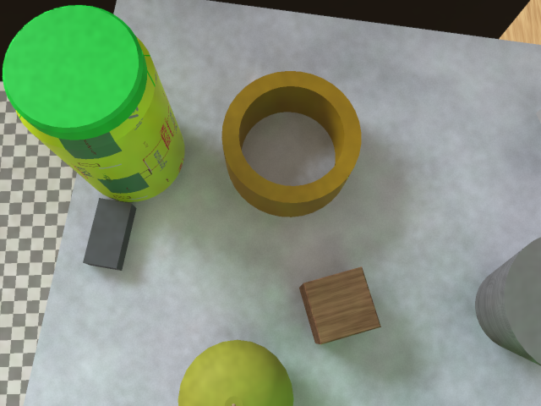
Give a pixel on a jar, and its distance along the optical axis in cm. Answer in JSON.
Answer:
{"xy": [95, 101], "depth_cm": 28.3}

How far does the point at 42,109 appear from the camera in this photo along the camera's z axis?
0.925 feet

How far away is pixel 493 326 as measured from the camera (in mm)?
368

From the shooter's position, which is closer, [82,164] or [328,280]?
[82,164]

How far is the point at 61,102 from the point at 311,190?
17.4 cm

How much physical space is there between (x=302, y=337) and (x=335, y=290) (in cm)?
5.7

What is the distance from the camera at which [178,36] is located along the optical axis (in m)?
0.458

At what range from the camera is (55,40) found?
0.291 meters

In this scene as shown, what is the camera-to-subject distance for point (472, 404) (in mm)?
394

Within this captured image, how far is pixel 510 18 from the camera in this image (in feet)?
3.011

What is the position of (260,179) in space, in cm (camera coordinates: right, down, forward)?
(-0.7, -1.6, 38.0)

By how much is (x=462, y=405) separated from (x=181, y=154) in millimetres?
279

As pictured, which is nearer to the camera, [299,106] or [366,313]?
[366,313]

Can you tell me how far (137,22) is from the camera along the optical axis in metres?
0.460

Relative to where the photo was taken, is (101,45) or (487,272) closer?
(101,45)

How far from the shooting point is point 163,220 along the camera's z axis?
0.421 metres

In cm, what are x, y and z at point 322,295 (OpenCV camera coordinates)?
(3.5, 6.3, 36.8)

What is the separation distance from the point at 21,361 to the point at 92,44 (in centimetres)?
24.3
